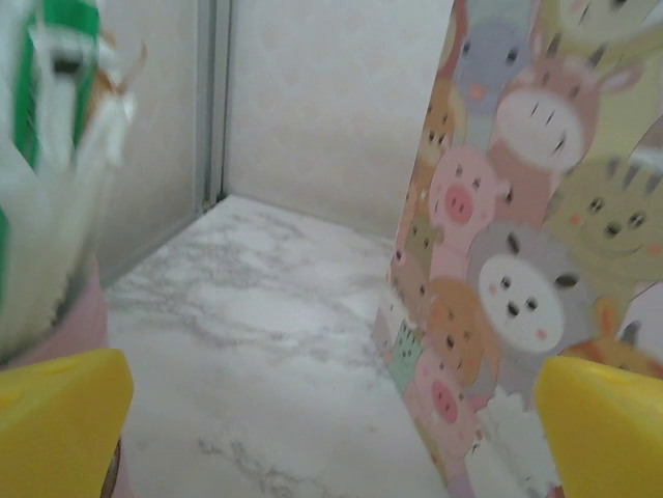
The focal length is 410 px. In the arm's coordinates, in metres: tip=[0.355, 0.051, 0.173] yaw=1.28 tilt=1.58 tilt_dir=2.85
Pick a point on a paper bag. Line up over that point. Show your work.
Paper bag: pixel (518, 259)
Spot straight below the gripper: below the image
Offset right in the image ≈ 0.086 m
Offset up in the image ≈ 0.089 m
Image right, in the arm's axes = (cos(yaw), sin(yaw)) = (cos(1.28), sin(1.28)) = (0.287, 0.958)
Image up, in the arm's axes = (-sin(yaw), cos(yaw)) = (-0.958, 0.287)
Move = offset right · image right + offset up · image up = 0.086 · (0.287, 0.958) + 0.089 · (-0.958, 0.287) = (-0.061, 0.108) m
New position = tip + move = (0.355, 0.051) + (-0.061, 0.108) = (0.294, 0.159) m
Distance to move = √((-0.061)² + 0.108²) = 0.124 m
Lined up before the move (within 0.02 m)? 0.124 ≥ 0.02, so no
